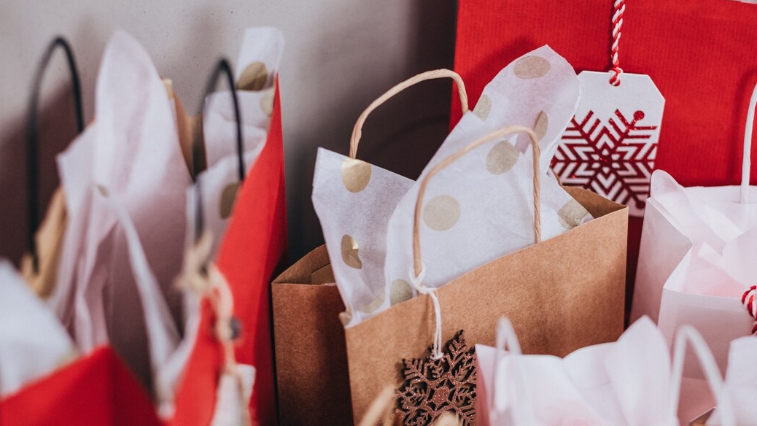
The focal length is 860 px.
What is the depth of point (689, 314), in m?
0.598
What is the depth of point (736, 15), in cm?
65.6
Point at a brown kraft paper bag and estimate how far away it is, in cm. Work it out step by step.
Position in the image: (513, 289)
Endpoints: (350, 363), (626, 247)
Size in pixels = √((626 - 350)² + (363 - 247)²) = 299 px
Actual size ≈ 20.8 cm
Distance from the camera = focal length × actual size / size in pixels = 860 × 20.8 / 299 = 59.8 cm
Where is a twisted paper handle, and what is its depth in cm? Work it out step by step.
Position in the image: (399, 89)
Endpoints: (351, 129), (456, 73)
Size in pixels = √((456 - 351)² + (129 - 73)²) = 119 px
Actual size ≈ 8.2 cm
Distance from the camera = focal length × actual size / size in pixels = 860 × 8.2 / 119 = 59.3 cm
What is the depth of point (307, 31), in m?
0.662
